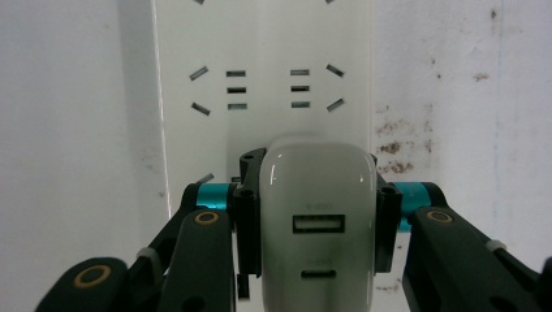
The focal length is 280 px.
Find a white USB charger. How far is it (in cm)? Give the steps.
Position in the image: (318, 228)
Opposite edges: (261, 224), (374, 224)
Apparent span = 374 − 261 = 113 px
Real span ≈ 3.1 cm
Distance from the camera = focal length × real span / apparent span = 280 × 3.1 / 113 = 7.7 cm
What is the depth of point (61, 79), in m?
0.132
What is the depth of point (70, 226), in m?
0.140
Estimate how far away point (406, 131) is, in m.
0.147
